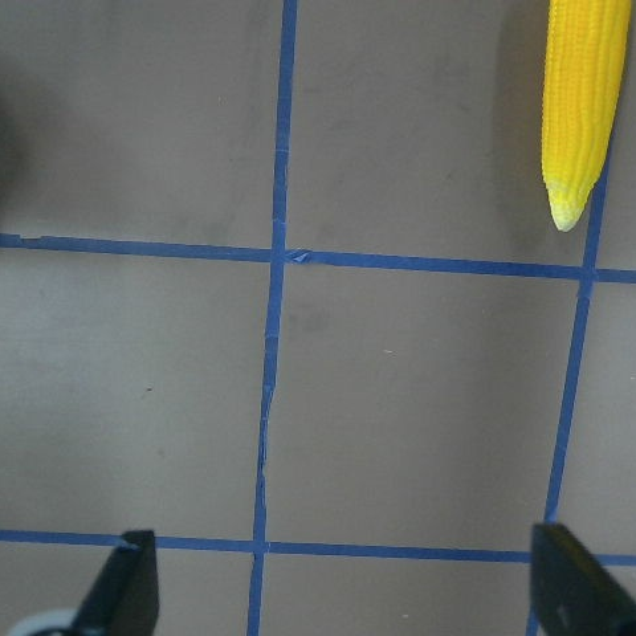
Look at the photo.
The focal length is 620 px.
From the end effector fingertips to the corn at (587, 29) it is 383 millimetres.
